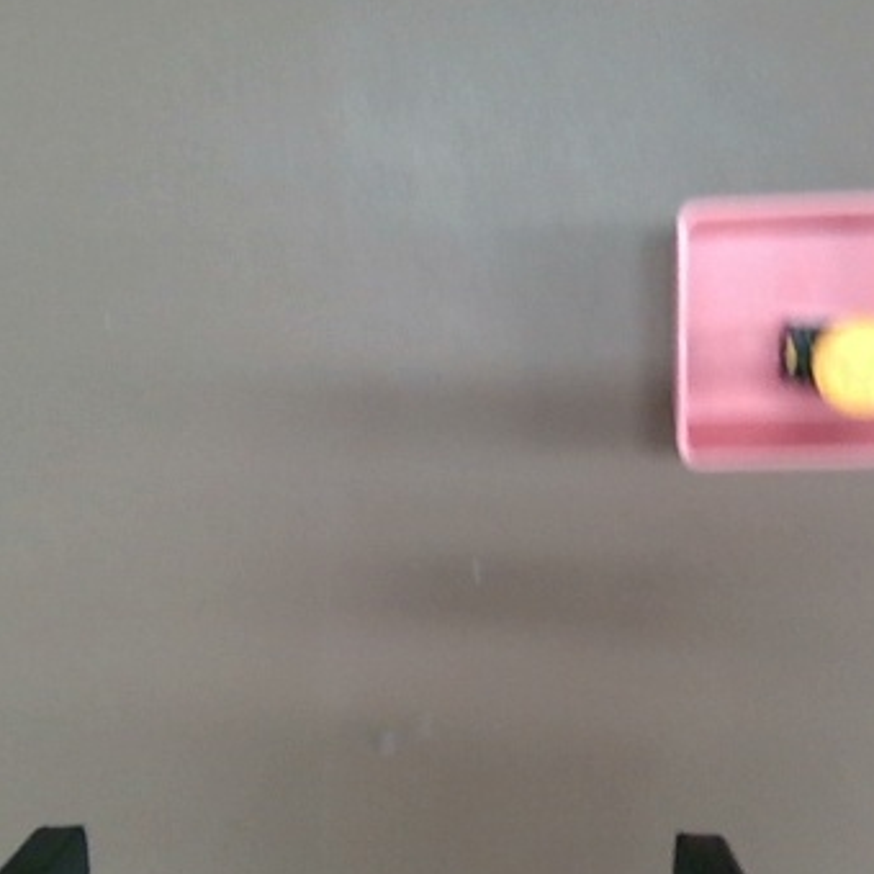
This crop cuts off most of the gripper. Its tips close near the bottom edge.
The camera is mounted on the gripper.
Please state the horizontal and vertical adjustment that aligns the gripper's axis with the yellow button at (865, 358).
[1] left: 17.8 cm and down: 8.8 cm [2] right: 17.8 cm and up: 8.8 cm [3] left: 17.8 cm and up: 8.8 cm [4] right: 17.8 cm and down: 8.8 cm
2
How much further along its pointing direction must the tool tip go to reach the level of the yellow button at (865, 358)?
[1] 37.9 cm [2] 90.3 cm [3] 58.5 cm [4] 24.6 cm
4
